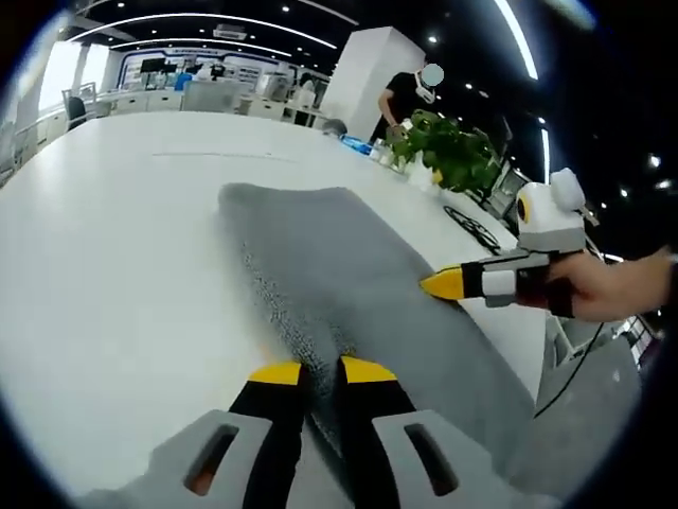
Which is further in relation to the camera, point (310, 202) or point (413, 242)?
point (413, 242)

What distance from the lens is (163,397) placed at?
0.239 ft

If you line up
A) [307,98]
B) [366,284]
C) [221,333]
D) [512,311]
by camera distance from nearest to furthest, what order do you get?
1. [221,333]
2. [366,284]
3. [512,311]
4. [307,98]

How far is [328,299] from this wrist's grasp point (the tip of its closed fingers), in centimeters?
3.3

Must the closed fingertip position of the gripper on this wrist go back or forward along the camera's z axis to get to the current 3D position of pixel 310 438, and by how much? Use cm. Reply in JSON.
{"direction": "back", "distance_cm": 4.0}

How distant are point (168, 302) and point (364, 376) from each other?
123 mm

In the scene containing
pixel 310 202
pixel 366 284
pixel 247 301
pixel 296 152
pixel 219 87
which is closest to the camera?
pixel 247 301

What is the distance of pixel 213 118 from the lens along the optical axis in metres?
0.581

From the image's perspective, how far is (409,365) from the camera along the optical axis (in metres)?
0.127

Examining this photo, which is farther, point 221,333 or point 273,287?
point 273,287

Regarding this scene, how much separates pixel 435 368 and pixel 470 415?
1.85 inches

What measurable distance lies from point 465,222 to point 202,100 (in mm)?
2347

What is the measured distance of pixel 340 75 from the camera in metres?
2.845

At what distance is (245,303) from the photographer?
0.442 feet

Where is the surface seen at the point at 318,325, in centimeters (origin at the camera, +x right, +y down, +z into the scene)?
(-0.8, 3.9, 12.9)

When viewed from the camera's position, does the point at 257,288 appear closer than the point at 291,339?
No

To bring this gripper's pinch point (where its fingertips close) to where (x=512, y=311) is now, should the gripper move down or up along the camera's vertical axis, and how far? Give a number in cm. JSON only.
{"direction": "down", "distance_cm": 4.2}

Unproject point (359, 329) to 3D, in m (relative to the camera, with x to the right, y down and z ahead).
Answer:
(0.018, 0.045, 0.137)

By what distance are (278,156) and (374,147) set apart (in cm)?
51.6

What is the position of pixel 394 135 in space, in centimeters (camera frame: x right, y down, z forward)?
(21.9, -42.6, 67.1)

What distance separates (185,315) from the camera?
11.4 centimetres

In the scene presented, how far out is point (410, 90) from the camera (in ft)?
3.922

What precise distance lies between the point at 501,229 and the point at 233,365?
4.780 feet

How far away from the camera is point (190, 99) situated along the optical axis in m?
1.381

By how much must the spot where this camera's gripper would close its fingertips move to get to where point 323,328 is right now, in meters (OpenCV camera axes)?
(-0.002, -0.009, 0.005)

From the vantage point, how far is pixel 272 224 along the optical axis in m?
0.196

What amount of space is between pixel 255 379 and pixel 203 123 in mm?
688
